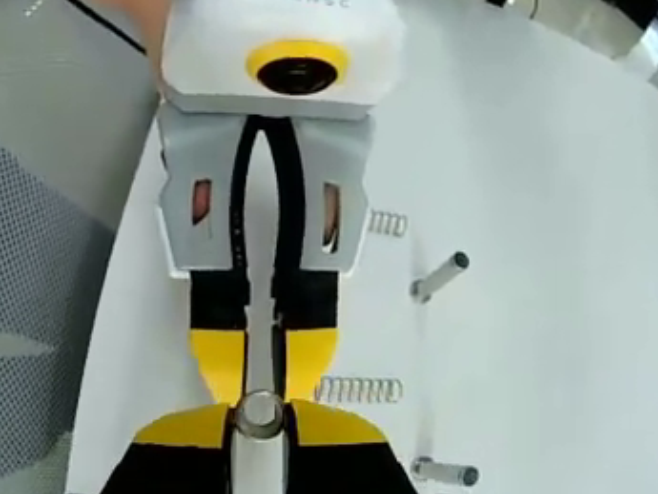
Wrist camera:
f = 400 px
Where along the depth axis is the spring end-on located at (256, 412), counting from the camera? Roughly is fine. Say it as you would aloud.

twelve centimetres

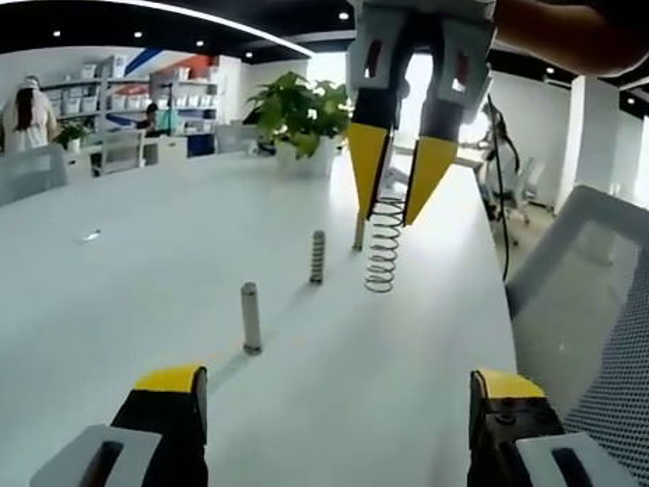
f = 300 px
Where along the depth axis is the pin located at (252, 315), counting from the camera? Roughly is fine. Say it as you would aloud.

twenty centimetres

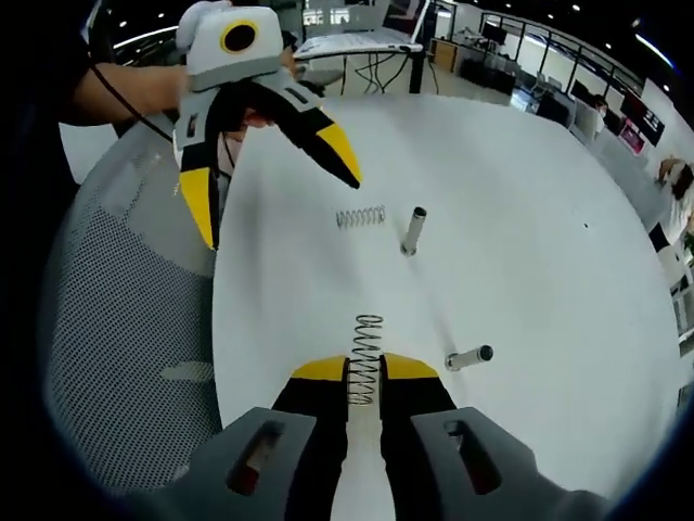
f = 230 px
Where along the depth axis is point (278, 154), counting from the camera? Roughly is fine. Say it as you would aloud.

thirty-three centimetres

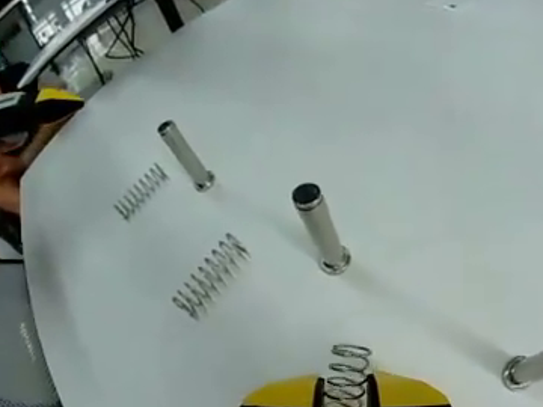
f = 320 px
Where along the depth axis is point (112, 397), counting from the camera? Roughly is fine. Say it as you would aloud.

sixteen centimetres

